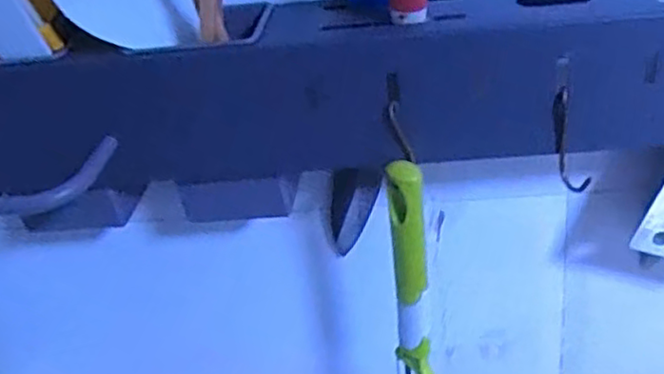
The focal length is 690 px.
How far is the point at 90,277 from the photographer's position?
1.784ft

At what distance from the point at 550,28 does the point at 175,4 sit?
0.174m

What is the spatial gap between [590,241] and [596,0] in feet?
0.573

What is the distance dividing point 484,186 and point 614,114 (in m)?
0.113

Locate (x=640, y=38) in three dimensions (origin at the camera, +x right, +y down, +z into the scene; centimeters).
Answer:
(13.2, -6.4, 28.2)

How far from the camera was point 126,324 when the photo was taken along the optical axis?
575mm

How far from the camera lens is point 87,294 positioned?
54.8 cm

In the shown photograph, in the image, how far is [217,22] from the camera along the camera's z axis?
0.312 meters

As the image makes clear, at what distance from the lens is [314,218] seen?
1.386 ft

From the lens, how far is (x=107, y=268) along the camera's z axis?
1.804ft

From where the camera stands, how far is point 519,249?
1.405 ft

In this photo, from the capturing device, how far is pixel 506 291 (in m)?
0.448

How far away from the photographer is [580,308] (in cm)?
45.1

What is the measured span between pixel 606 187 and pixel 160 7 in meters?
0.263

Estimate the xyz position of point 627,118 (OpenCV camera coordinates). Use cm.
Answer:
(13.5, -3.1, 30.2)

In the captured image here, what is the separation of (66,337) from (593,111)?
426 mm

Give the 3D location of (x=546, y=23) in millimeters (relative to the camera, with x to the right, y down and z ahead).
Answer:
(93, -71, 287)
